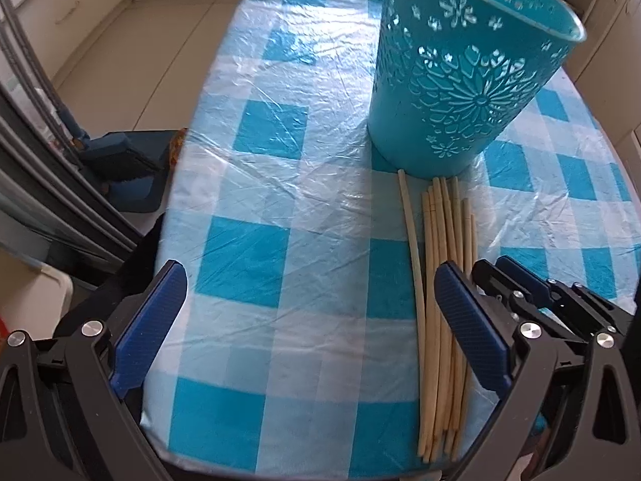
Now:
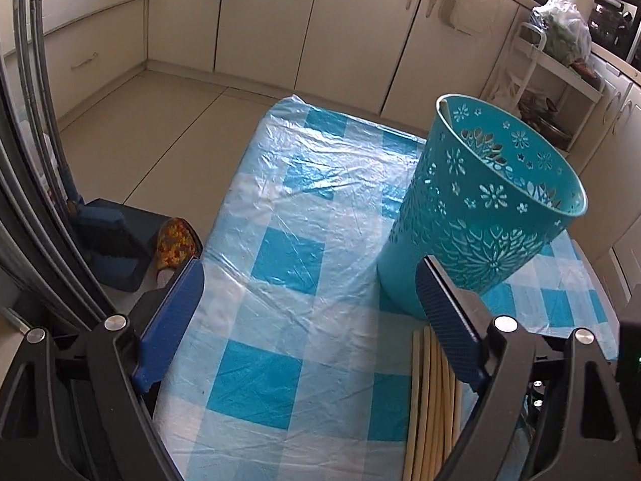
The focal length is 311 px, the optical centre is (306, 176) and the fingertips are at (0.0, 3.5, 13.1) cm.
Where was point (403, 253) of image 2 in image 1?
[385, 101]
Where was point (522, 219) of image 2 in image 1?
[499, 38]
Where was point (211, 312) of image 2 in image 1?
[194, 192]
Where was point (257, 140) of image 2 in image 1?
[234, 24]
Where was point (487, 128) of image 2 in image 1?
out of view
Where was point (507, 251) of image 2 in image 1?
[493, 83]
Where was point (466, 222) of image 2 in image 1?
[437, 48]
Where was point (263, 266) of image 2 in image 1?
[244, 138]
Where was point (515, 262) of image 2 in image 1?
[509, 100]
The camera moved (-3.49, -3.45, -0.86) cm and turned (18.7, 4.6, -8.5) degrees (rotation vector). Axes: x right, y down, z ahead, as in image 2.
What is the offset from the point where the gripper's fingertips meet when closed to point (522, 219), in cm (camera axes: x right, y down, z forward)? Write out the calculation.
Match in image 1: (499, 38)
Lens distortion: too large to triangulate
Depth by eye ≈ 14.1 cm
Right of the camera ≈ 12.0 cm
Down from the camera ≈ 2.4 cm
From the fingertips = (right, down, depth) − fingertips = (12.0, 2.4, 14.1) − (0.0, 3.5, 13.1) = (12.0, -1.1, 1.0) cm
Between the fingers? no
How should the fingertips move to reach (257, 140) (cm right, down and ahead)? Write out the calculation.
Match in image 1: (234, 24)
Lens distortion: too large to triangulate
Depth by eye ≈ 37.1 cm
Right of the camera ≈ -6.0 cm
Down from the camera ≈ -4.4 cm
From the fingertips = (right, down, depth) − fingertips = (-6.0, -4.4, 37.1) − (0.0, 3.5, 13.1) = (-6.0, -7.9, 24.0) cm
Between the fingers? no
